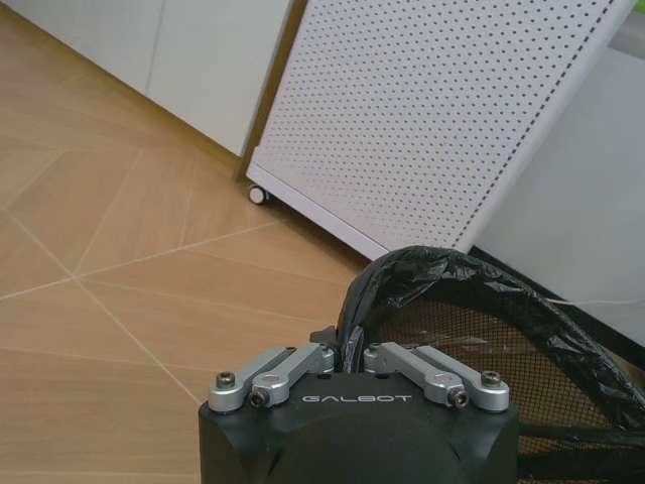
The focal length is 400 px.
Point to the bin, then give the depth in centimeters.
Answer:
(504, 323), 28.5 centimeters

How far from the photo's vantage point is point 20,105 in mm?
977

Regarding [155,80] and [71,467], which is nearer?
[71,467]

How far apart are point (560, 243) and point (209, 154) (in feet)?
3.47

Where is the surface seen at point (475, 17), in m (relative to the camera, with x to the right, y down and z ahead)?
(0.266, -0.407, 0.692)

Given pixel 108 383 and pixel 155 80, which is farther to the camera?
pixel 155 80

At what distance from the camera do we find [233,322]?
0.64 meters

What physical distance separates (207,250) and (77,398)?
37.7 cm

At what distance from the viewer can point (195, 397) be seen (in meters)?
0.49

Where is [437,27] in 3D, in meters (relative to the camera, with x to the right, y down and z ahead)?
(0.209, -0.407, 0.725)

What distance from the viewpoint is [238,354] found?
1.913ft

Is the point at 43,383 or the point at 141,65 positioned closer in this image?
the point at 43,383

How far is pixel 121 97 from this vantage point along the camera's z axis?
1279 mm

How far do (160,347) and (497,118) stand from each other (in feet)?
2.20

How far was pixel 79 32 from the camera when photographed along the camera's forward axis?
1.25 meters

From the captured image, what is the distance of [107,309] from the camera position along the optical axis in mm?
552

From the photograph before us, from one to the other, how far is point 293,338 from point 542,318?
45.1cm

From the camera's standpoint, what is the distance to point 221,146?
111.0 cm
